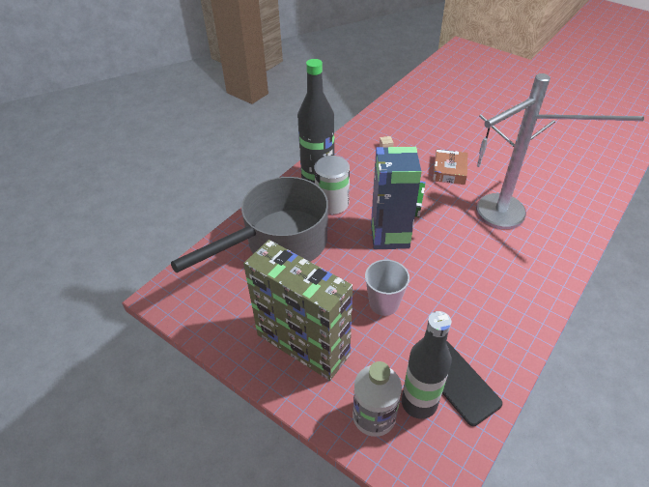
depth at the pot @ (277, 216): 1.15 m
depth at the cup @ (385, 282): 0.99 m
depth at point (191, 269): 1.06 m
